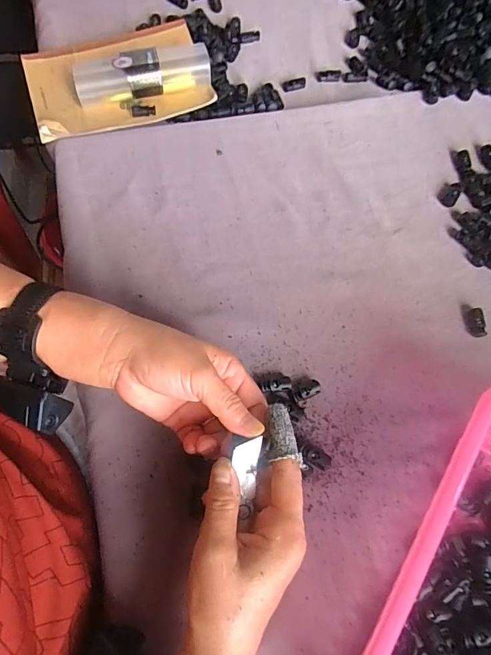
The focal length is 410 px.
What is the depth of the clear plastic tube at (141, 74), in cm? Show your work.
Opposite edges: (72, 82), (210, 67)
Actual size ≈ 16.2 cm
Size in pixels = √((210 - 72)² + (82 - 67)²) = 139 px
Depth = focal length × actual size / size in pixels = 410 × 16.2 / 139 = 47.8 cm
